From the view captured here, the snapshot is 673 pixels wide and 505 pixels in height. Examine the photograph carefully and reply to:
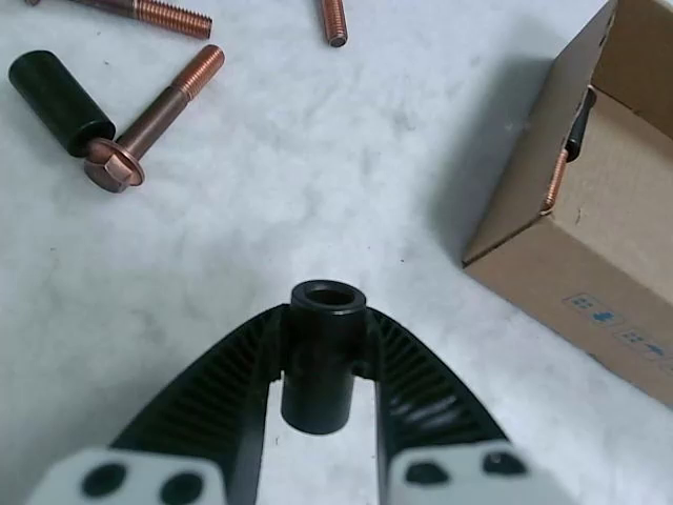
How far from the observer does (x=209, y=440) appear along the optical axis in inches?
3.30

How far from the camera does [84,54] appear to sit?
183mm

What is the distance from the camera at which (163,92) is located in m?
0.179

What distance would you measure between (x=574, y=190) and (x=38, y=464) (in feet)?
0.753

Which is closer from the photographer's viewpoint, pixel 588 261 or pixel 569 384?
pixel 588 261

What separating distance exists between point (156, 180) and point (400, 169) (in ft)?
0.319

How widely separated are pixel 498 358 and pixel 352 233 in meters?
0.074

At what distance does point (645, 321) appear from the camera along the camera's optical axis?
16.0 centimetres

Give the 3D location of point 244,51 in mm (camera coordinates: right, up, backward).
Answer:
(-44, 87, -204)

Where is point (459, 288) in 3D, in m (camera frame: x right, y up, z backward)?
(0.045, -0.014, -0.189)

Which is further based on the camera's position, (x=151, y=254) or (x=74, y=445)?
(x=151, y=254)

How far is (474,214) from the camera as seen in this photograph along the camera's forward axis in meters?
0.205

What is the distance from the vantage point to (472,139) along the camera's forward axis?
0.725 feet

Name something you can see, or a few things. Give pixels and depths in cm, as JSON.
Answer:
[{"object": "cardboard box", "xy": [568, 274], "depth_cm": 16.1}, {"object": "upright black sleeve", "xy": [325, 359], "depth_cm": 11.9}]

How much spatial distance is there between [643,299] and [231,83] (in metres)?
0.171

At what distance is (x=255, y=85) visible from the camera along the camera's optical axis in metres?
0.199

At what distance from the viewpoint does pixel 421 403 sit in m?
0.093

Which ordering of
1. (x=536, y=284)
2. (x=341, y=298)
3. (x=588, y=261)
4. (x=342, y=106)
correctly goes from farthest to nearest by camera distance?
1. (x=342, y=106)
2. (x=536, y=284)
3. (x=588, y=261)
4. (x=341, y=298)
